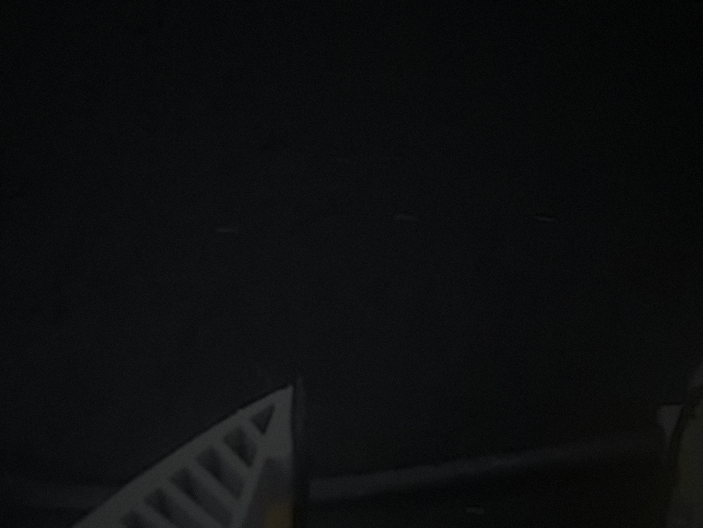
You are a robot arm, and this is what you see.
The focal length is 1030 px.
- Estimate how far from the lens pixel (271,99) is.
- 231 mm
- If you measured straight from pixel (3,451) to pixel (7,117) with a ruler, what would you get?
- 76 mm
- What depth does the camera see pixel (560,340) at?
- 203 mm
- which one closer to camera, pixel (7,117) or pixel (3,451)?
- Pixel (3,451)
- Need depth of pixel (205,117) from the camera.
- 230 mm
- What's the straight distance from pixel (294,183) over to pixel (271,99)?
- 22 mm
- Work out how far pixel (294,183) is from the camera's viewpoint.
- 221 mm
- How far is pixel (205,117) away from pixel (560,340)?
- 91 mm
